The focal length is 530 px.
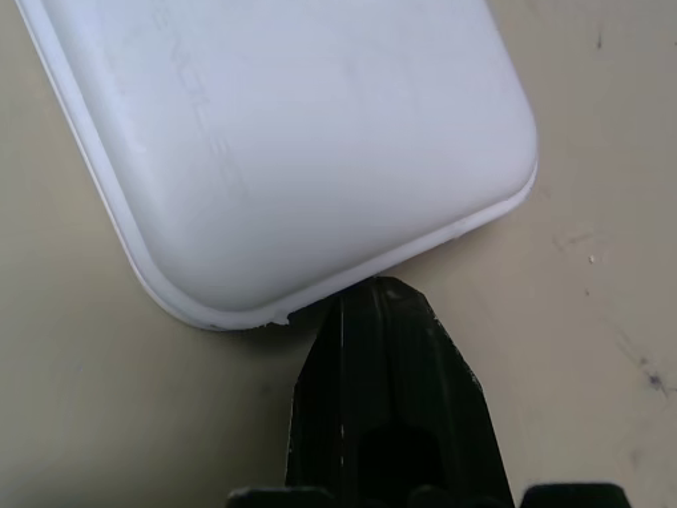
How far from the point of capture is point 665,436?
5.69 inches

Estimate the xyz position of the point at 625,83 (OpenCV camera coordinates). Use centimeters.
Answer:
(8.8, -5.2, 16.1)

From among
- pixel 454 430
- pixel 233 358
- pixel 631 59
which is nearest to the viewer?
pixel 454 430

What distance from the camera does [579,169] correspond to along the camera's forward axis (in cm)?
15.0

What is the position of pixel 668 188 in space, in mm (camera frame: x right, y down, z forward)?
(101, -20, 160)

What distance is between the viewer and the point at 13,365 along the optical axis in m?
0.095

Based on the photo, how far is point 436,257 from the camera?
131mm

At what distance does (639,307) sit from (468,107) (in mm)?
84

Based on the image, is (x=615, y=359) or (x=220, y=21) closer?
(x=220, y=21)

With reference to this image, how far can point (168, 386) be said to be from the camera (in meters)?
0.104

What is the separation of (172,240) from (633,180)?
136mm

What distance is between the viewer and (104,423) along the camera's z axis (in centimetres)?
9.9

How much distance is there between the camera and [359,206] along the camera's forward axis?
95 millimetres

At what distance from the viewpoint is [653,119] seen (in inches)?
6.41

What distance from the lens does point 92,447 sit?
0.319ft

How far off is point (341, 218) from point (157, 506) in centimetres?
6.6

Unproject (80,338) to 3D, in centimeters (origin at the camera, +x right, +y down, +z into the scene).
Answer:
(-5.0, 1.6, 10.0)

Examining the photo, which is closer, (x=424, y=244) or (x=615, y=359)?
(x=424, y=244)

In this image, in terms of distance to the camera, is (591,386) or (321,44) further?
(591,386)

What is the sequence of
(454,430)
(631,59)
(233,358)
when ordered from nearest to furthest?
(454,430) → (233,358) → (631,59)

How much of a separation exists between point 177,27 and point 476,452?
3.40 inches
